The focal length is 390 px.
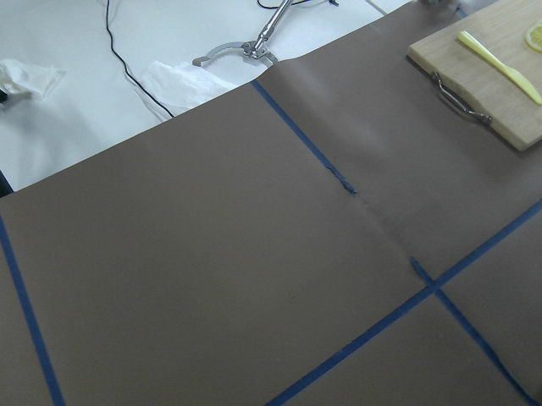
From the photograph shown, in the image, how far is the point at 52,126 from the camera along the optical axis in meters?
0.695

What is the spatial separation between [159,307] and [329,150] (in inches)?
11.87

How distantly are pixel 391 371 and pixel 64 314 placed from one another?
0.362 m

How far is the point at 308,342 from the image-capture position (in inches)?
16.82

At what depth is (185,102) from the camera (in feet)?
2.378

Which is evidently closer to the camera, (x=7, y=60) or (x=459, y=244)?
(x=459, y=244)

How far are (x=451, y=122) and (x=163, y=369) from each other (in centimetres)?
50.6

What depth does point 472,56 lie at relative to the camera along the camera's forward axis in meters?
0.622

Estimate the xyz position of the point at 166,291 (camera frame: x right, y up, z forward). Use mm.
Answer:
(-121, -99, 454)

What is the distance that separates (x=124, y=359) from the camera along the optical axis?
0.418 m

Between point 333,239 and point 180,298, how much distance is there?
0.637 feet

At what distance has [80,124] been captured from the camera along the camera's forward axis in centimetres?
69.8

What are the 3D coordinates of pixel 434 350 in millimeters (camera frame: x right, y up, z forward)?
(176, -157, 425)

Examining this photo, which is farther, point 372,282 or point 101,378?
point 372,282

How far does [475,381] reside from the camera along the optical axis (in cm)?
41.0

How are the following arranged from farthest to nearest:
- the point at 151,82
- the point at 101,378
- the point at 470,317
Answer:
1. the point at 151,82
2. the point at 470,317
3. the point at 101,378

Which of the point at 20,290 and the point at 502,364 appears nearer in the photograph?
the point at 502,364

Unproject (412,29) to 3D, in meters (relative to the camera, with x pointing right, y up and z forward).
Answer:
(0.241, 0.303, 0.675)

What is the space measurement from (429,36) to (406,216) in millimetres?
336

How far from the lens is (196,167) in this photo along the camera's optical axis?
53.7 cm

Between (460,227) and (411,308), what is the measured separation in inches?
5.05

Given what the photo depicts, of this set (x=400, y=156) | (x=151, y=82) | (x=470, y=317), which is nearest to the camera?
(x=470, y=317)

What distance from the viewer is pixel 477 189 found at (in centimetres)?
52.2
